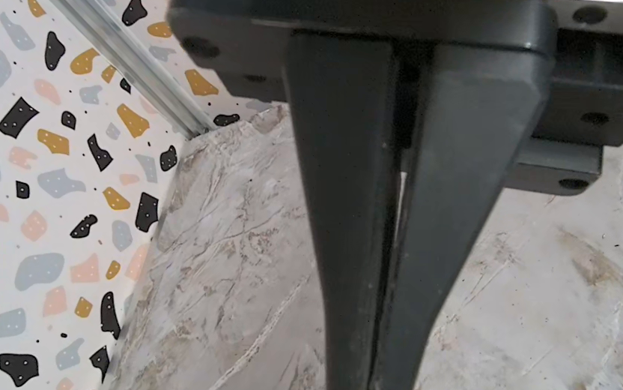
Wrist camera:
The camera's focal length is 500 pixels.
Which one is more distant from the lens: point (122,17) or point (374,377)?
Checking point (122,17) against point (374,377), the farther from the camera turns out to be point (122,17).
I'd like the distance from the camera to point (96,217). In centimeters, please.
Point (96,217) is at a depth of 67.2 cm.
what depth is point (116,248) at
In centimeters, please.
Point (116,248) sits 68.5 cm from the camera.
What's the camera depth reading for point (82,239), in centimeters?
In camera coordinates, point (82,239) has a depth of 64.9 cm.
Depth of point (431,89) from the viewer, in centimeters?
The camera is separated from point (431,89) by 8.5 cm.
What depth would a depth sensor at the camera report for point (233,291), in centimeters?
Relative to the camera, point (233,291) sits at a depth of 55.6 cm.
